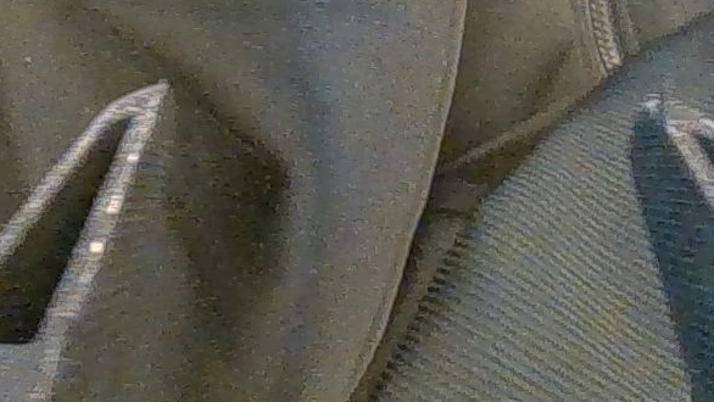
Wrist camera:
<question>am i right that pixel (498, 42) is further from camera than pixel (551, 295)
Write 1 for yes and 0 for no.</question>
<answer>1</answer>
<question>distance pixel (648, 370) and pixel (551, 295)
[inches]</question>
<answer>A string stretched from pixel (648, 370) to pixel (551, 295) would measure 0.9 inches.</answer>
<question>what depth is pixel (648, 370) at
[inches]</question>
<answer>Relative to the camera, pixel (648, 370) sits at a depth of 6.1 inches.</answer>
